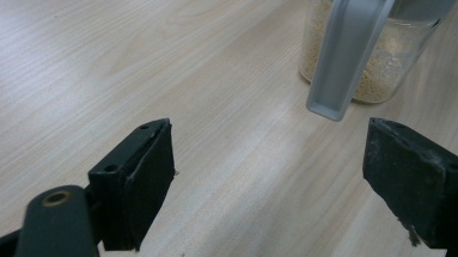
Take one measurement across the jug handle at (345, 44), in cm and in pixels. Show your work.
Physical span ~ 2.3 cm
Opposite edges: (324, 35), (370, 55)
Span in the image = sqrt((370 - 324)**2 + (55 - 35)**2) = 50 px
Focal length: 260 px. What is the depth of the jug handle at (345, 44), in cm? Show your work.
Depth = focal length * physical span / span in the image = 260 * 2.3 / 50 = 12.0 cm
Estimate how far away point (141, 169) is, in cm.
7.1
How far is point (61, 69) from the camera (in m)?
0.210
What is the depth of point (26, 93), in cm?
19.6
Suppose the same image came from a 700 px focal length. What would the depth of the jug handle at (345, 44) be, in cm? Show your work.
Depth = focal length * physical span / span in the image = 700 * 2.3 / 50 = 32.2 cm
